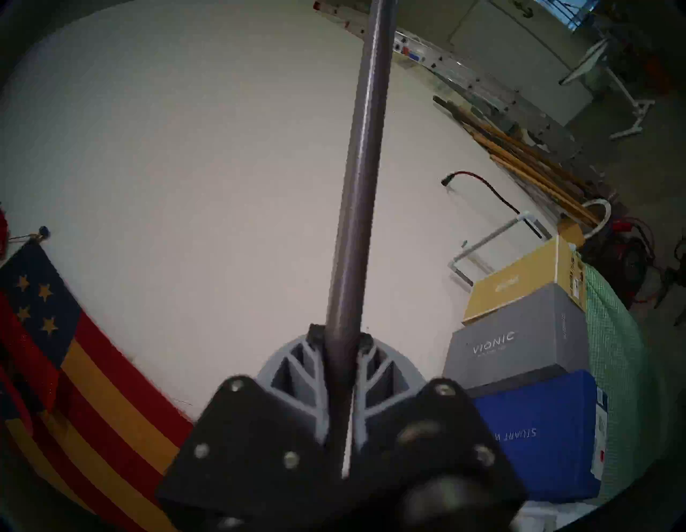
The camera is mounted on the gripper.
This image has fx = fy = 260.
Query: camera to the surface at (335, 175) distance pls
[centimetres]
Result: 76.8 cm
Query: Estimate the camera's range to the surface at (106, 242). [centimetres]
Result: 43.6 cm
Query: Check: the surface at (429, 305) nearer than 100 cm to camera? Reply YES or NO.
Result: YES
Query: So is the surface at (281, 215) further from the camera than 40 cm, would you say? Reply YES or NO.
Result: YES
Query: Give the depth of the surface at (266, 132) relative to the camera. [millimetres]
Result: 730 mm
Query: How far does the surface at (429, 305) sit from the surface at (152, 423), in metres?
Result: 0.656 m
